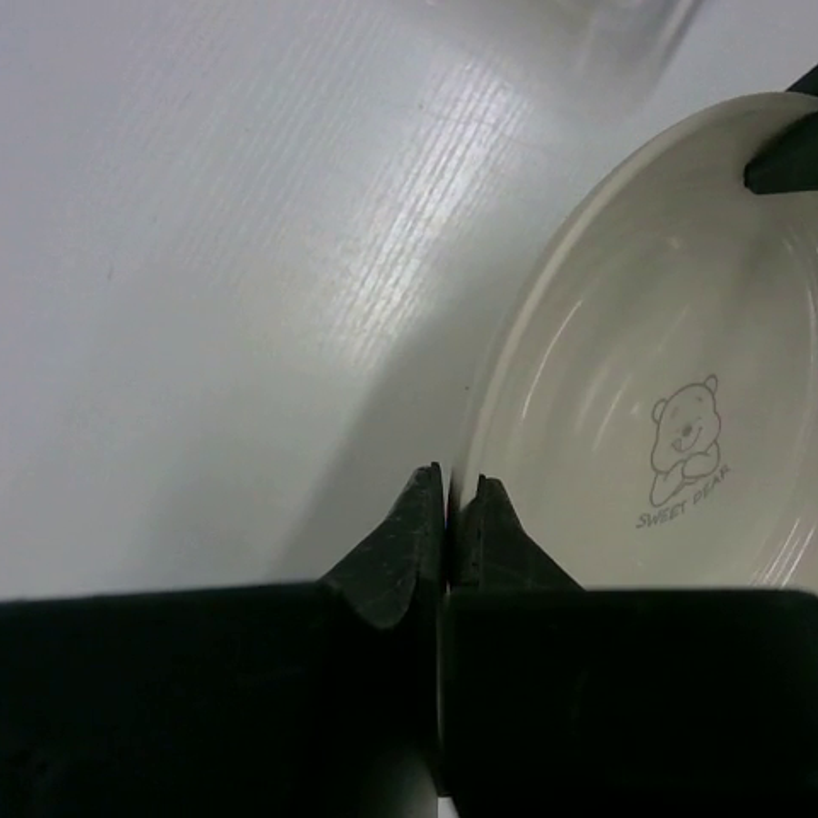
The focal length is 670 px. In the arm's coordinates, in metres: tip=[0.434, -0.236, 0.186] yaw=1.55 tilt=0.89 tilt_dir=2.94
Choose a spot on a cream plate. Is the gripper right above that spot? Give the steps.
Cream plate: at (691, 404)
Spot straight below the gripper: (413, 450)
Error right in the image ≈ 0.075 m
Error up in the image ≈ 0.020 m
Image right, in the arm's axes = (cos(yaw), sin(yaw)) = (cos(1.55), sin(1.55)) = (0.021, 1.000)
Image up, in the arm's axes = (-sin(yaw), cos(yaw)) = (-1.000, 0.021)
Move = error right × image right + error up × image up = 0.075 × (0.021, 1.000) + 0.020 × (-1.000, 0.021) = (-0.018, 0.075) m
Goal = tip + move = (0.434, -0.236) + (-0.018, 0.075) = (0.416, -0.161) m
Length of the move = √((-0.018)² + 0.075²) = 0.077 m
Lined up (within 0.02 m)? 0.077 ≥ 0.02, so no
